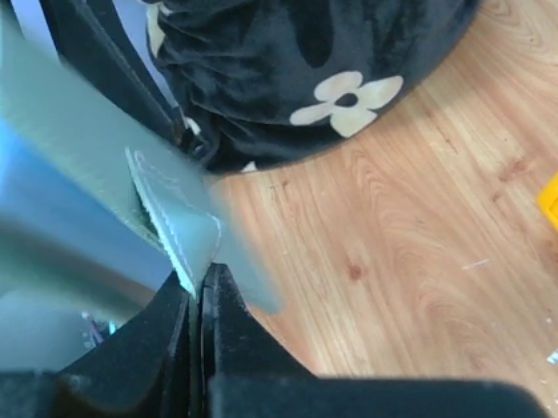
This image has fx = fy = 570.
> Can you tell me whether the holder at column 28, row 217 or pixel column 76, row 48 is closer to the camera?
holder at column 28, row 217
> Can you tell me whether pixel column 107, row 368 or pixel column 101, row 48 is closer to the camera?
pixel column 107, row 368
> Can you tell me whether pixel column 460, row 240 or pixel column 450, row 76 is closer to the camera?
pixel column 460, row 240
> I'd like the distance from the camera to pixel column 253, row 157. Report lengths in millimeters. Number only.
628
> Estimate how far from the lens pixel column 344, row 214 is. Report lengths in millimeters. Number only.
573
> Any idea how far the holder at column 28, row 217 is from pixel column 253, row 157 (millimeters)? Number only.
487
